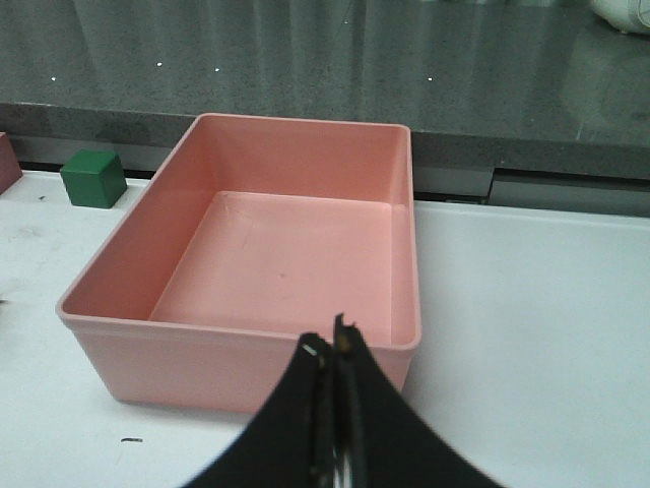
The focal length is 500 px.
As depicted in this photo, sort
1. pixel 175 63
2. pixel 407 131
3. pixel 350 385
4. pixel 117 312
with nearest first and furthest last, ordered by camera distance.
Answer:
pixel 350 385
pixel 117 312
pixel 407 131
pixel 175 63

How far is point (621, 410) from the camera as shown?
396 mm

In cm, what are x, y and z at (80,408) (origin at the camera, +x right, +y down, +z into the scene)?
(-18.7, 13.6, 39.2)

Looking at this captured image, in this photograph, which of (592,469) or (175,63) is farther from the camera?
(175,63)

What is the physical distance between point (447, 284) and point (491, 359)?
0.09 meters

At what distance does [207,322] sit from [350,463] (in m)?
0.40

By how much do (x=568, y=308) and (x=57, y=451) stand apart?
0.45m

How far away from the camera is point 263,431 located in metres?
0.07

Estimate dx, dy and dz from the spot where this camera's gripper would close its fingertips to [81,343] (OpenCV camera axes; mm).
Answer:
(-168, 44, 231)

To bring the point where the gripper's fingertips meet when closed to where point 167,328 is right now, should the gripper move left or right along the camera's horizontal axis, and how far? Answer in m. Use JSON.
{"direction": "left", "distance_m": 0.103}

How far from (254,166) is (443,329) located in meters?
0.29

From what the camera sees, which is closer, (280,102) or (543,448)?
(543,448)

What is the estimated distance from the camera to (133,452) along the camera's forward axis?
0.36 metres

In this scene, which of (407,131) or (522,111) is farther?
(522,111)

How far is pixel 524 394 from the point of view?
40.6cm

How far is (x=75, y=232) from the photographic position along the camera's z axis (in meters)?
0.56

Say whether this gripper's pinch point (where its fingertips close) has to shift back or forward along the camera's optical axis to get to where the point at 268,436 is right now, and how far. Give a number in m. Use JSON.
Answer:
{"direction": "back", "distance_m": 0.043}

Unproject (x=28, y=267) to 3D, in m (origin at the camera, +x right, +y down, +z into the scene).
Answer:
(-0.300, 0.036, 0.517)

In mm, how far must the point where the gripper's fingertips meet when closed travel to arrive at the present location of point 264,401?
273

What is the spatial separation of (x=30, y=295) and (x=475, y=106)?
0.53m

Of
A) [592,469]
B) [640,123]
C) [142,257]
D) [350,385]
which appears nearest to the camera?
[350,385]

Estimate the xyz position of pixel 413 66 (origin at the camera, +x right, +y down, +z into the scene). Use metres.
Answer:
(0.132, -0.238, 0.722)

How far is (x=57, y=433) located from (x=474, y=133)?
1.605 ft

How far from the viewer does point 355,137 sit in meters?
0.56

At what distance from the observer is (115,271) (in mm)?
401

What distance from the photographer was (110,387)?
382mm

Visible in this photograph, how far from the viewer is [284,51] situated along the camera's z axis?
760 mm
